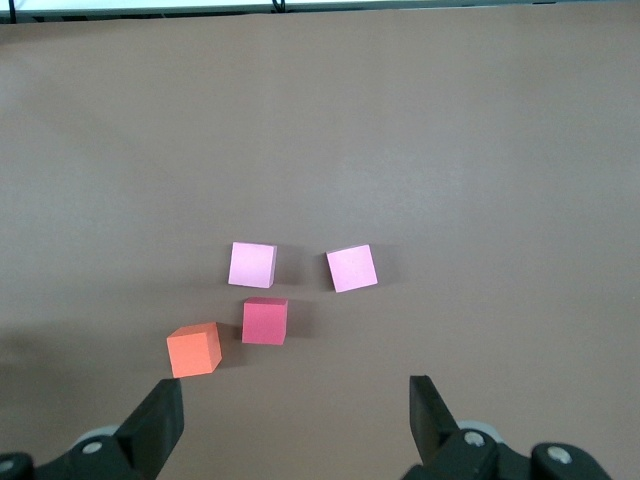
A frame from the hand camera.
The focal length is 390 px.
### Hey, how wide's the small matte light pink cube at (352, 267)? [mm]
62 mm.

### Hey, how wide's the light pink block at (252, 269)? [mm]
63 mm.

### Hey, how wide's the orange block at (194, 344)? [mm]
74 mm.

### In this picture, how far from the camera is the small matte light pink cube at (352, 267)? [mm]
564 mm.

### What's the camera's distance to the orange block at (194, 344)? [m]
0.565 m.

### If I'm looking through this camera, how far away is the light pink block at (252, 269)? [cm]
56.6 cm.

